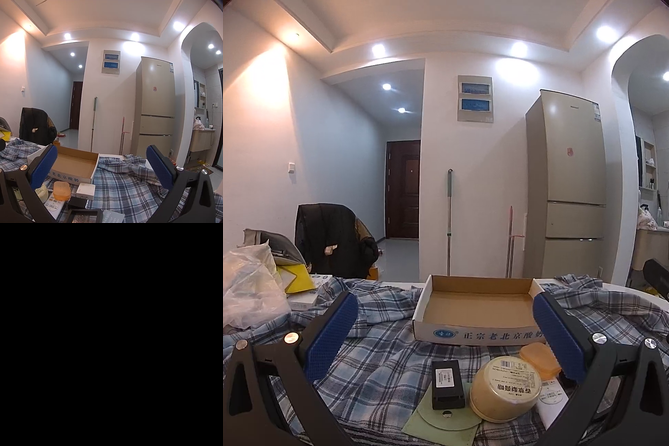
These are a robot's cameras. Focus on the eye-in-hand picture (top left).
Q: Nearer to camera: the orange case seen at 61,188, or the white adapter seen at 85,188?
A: The orange case is nearer.
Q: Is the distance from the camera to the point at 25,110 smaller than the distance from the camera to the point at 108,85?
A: Yes.
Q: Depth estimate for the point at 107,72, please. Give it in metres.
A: Around 1.81 metres.
